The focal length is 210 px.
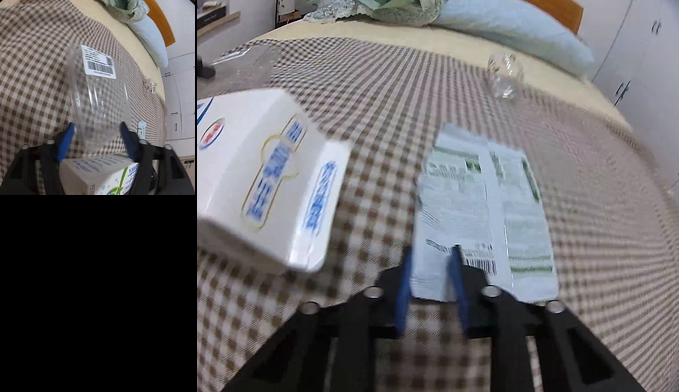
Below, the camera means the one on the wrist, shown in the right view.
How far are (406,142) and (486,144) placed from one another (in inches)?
3.45

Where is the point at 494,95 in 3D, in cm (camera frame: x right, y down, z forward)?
(9.4, -16.7, 31.3)

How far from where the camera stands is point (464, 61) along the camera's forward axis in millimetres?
399

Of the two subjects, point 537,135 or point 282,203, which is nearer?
point 282,203

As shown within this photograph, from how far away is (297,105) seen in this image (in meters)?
0.076

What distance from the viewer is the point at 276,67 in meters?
0.220

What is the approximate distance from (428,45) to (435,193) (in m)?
0.466

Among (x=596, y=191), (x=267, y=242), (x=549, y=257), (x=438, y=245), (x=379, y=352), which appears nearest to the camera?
(x=267, y=242)

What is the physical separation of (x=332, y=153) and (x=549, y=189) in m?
0.201

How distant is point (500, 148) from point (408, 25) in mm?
709

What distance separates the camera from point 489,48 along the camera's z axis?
0.583 meters

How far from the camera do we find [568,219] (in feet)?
0.600

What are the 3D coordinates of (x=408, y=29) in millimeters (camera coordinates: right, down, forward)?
(-98, -578, 556)

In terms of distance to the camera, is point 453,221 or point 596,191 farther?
point 596,191

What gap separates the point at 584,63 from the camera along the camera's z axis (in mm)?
706

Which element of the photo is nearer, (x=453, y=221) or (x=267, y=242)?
(x=267, y=242)

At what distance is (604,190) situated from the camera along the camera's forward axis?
24.0cm

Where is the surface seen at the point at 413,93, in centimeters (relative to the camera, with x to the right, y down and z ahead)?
(-3.0, -12.8, 24.1)

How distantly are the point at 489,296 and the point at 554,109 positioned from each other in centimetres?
41.8

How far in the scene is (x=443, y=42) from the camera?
19.35 inches

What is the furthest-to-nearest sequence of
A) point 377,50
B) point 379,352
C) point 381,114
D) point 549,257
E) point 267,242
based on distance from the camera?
point 377,50
point 381,114
point 549,257
point 379,352
point 267,242

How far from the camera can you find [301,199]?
0.073 m

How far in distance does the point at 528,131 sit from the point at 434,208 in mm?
203
